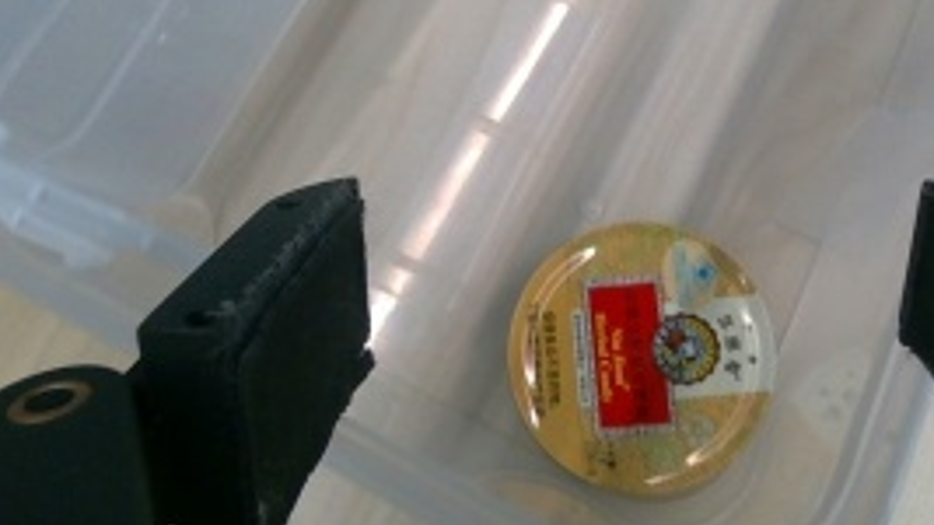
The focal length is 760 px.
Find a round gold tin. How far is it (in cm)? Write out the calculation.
Location: (641, 355)
Opposite edges: (546, 261), (737, 452)
Span in the image = sqrt((737 - 546)**2 + (452 - 261)**2) = 270 px
True span ~ 6.9 cm
Distance = focal length * true span / span in the image = 760 * 6.9 / 270 = 19.4 cm
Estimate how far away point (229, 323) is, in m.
0.066
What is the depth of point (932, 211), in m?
0.094
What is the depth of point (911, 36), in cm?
25.1
